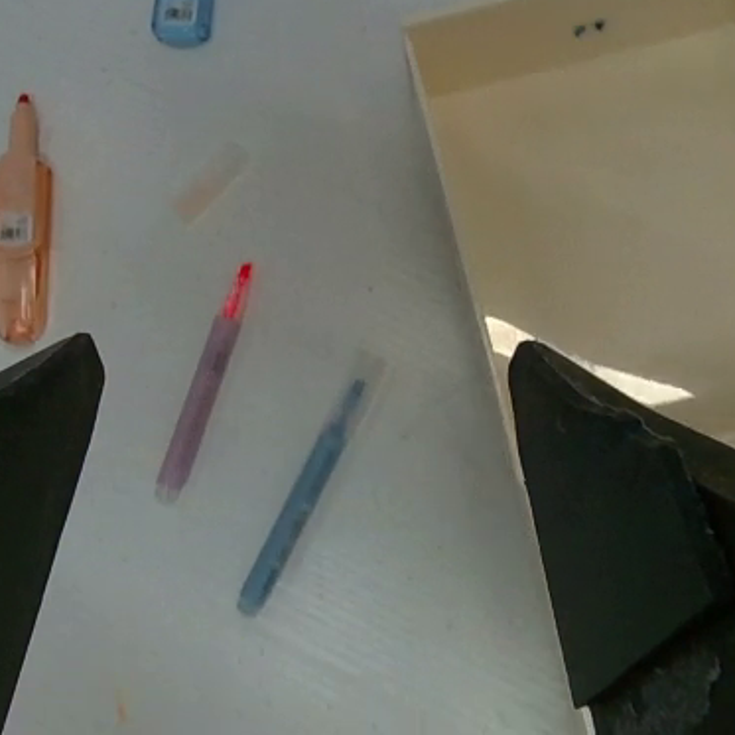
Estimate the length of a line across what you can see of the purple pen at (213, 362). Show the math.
True size ≈ 11.0 cm
Endpoints: (164, 502), (248, 264)
Apparent size = √((248 - 164)² + (502 - 264)²) = 252 px
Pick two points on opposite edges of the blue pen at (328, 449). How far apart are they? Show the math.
True size ≈ 12.0 cm
Endpoints: (244, 614), (375, 358)
Apparent size = √((375 - 244)² + (614 - 358)²) = 288 px
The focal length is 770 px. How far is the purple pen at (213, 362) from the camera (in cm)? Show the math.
Depth = focal length · true size / apparent size = 770 · 11.0 / 252 = 33.6 cm
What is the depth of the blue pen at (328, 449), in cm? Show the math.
Depth = focal length · true size / apparent size = 770 · 12.0 / 288 = 32.1 cm
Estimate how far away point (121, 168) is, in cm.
36.0
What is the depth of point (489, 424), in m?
0.320
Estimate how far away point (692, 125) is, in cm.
32.4
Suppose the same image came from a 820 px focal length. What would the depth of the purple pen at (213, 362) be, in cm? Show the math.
Depth = focal length · true size / apparent size = 820 · 11.0 / 252 = 35.8 cm
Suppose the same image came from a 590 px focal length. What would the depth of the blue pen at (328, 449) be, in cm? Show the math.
Depth = focal length · true size / apparent size = 590 · 12.0 / 288 = 24.6 cm
